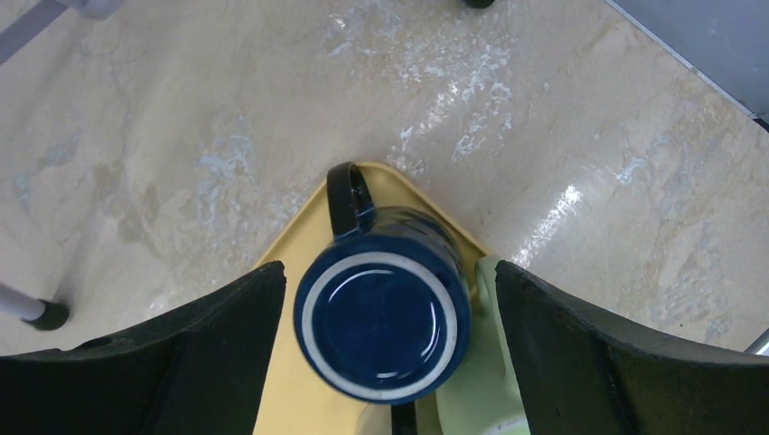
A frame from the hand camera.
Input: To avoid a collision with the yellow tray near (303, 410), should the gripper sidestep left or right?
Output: right
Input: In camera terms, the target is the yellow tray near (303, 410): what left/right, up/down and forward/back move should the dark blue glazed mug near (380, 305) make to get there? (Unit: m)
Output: left by 0.058 m, down by 0.097 m, forward by 0.104 m
